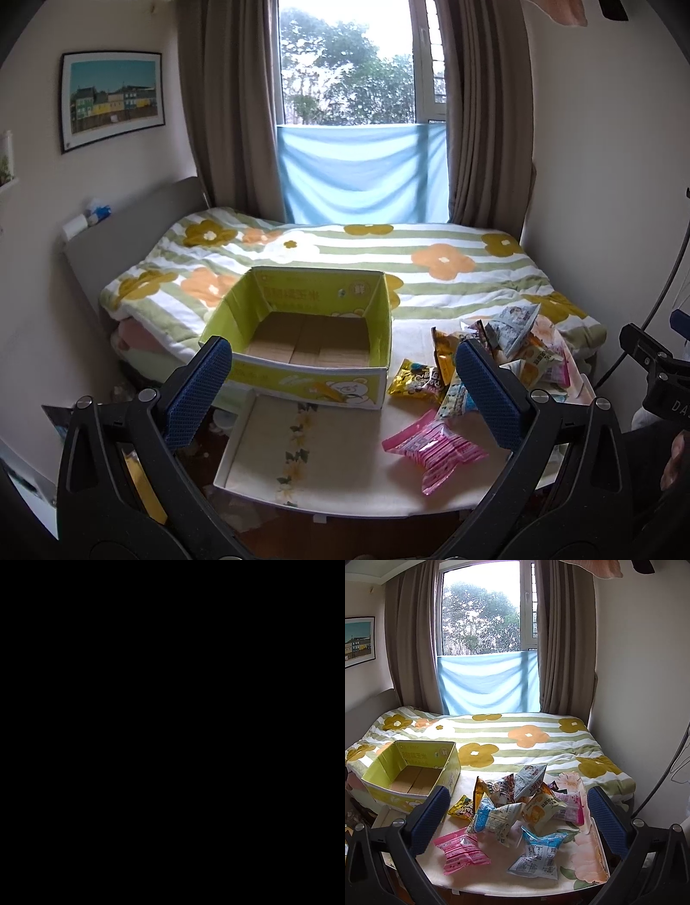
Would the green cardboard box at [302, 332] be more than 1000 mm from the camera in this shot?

no

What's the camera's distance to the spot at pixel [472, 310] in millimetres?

854 mm

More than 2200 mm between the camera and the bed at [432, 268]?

no

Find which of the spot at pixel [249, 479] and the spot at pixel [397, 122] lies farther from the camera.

the spot at pixel [397, 122]

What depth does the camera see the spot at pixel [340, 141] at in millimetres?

1549 mm

